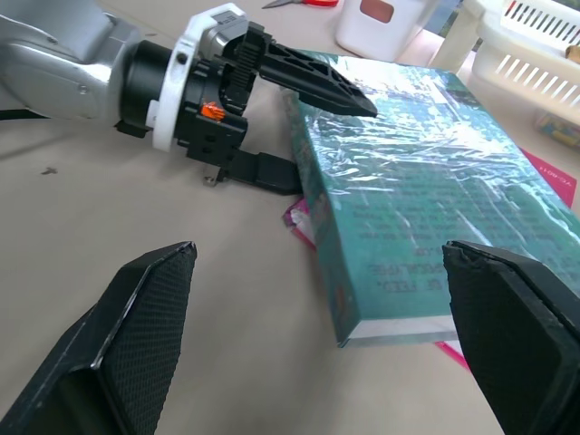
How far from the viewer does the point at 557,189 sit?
31.3cm

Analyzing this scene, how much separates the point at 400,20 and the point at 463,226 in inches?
11.80

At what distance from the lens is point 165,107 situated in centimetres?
18.3

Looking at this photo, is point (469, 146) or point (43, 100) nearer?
point (43, 100)

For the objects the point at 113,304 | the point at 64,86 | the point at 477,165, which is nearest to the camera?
the point at 113,304

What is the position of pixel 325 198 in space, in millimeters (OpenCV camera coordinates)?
(23, -10, 200)

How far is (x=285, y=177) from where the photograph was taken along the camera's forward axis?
25.6 cm

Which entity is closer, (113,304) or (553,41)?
(113,304)

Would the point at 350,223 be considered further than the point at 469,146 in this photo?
No

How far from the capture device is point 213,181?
0.242 m

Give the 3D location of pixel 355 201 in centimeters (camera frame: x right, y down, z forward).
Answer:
(3.9, -0.8, 19.8)

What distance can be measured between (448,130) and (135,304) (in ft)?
0.859

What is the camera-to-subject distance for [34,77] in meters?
0.165

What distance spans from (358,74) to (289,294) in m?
0.191

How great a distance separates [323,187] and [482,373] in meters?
0.137

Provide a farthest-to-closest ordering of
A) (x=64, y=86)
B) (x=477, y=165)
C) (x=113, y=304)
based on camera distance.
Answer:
1. (x=477, y=165)
2. (x=64, y=86)
3. (x=113, y=304)

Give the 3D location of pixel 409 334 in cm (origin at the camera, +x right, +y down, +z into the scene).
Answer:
(6.2, 6.0, 17.7)

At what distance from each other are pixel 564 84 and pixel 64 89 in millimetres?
399

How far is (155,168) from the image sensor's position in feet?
0.798

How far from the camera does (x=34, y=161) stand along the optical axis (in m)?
0.223

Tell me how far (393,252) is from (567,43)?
1.677 feet

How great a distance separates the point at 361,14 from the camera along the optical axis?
0.405m

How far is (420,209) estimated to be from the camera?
201mm
